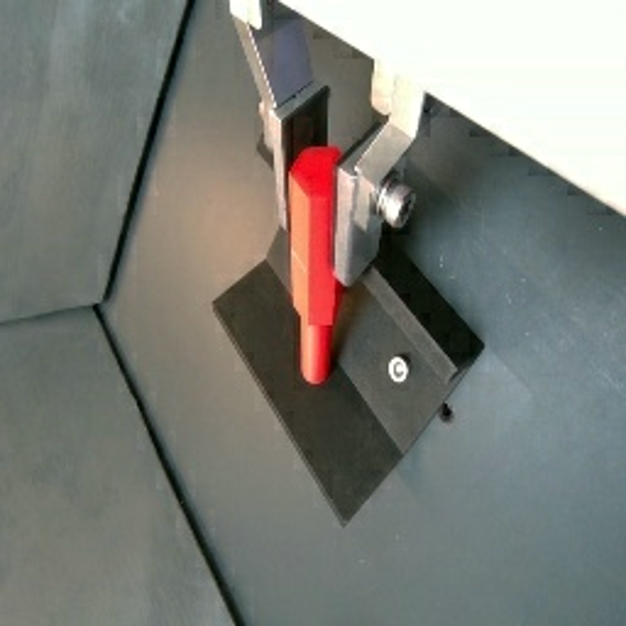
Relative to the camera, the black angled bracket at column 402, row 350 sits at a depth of 7.5 inches.
